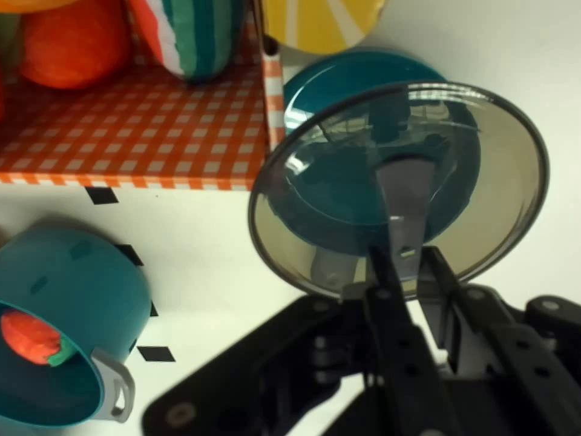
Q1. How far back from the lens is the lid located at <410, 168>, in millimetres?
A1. About 150 mm.

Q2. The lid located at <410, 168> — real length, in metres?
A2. Somewhere around 0.105 m.

